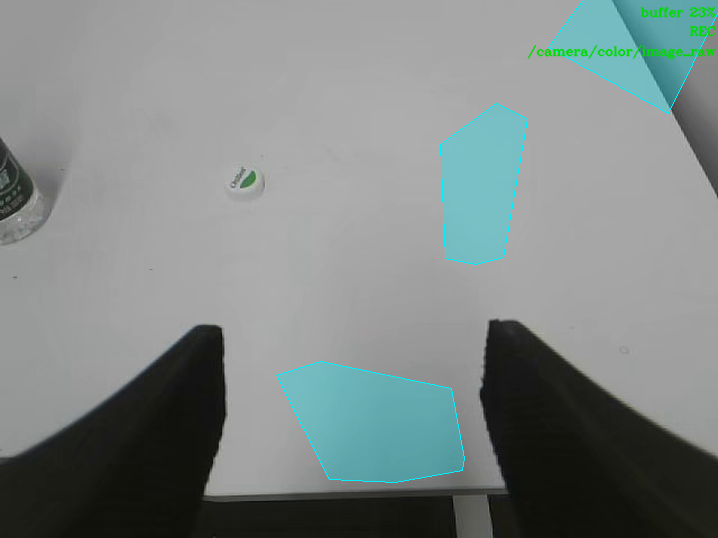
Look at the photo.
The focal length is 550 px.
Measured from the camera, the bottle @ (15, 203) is 41.2 cm away.
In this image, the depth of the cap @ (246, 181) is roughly 45.9 cm.
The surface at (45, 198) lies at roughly 45.1 cm from the camera.
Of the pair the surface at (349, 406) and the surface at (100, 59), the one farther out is the surface at (100, 59).
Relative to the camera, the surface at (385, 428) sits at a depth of 34.7 cm.
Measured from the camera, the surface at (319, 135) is 50.2 cm away.
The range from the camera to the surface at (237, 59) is 56.4 cm.
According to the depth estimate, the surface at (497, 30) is 60.1 cm from the camera.
